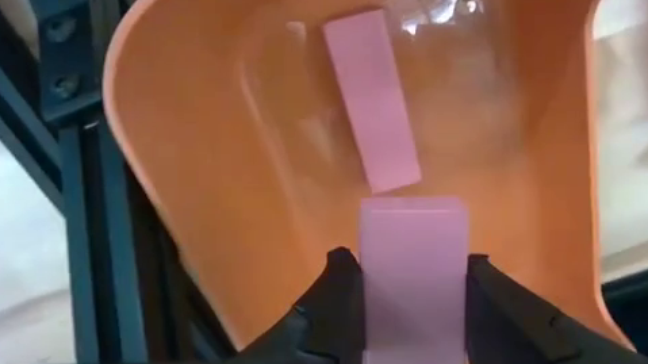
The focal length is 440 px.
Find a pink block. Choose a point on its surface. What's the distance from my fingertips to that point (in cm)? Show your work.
Where the fingertips would meet: pixel (416, 273), depth ≈ 11.0 cm
Pink block: pixel (355, 34), depth ≈ 16.7 cm
Forward = object depth - fingertip depth = 16.7 - 11.0 = 5.7 cm
Right of the fingertips ≈ -1.8 cm
Down from the fingertips ≈ -8.1 cm
Straight-line distance = sqrt(forward^2 + right^2 + down^2) = sqrt(5.7^2 + (-1.8)^2 + (-8.1)^2) = 10.1 cm
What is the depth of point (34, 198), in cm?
20.4
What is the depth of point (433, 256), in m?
0.095
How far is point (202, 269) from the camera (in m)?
0.133
